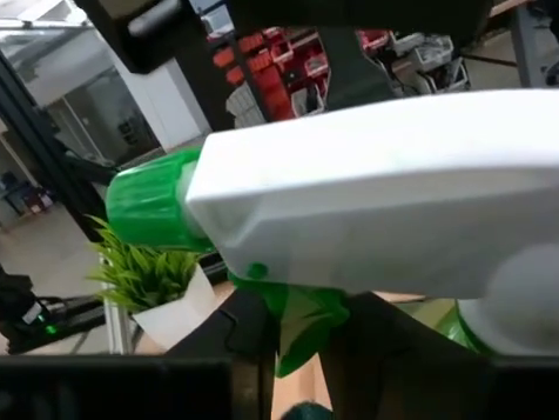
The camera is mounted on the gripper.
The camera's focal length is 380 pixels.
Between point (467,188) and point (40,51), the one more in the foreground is point (467,188).
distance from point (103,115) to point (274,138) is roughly 481.3 cm
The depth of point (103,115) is 428.8 cm.
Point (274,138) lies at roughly 6.3 cm from the camera.
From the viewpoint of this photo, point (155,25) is 13.2 cm away.
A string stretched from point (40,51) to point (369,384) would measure 496.6 cm.
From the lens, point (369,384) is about 6.5 cm away.
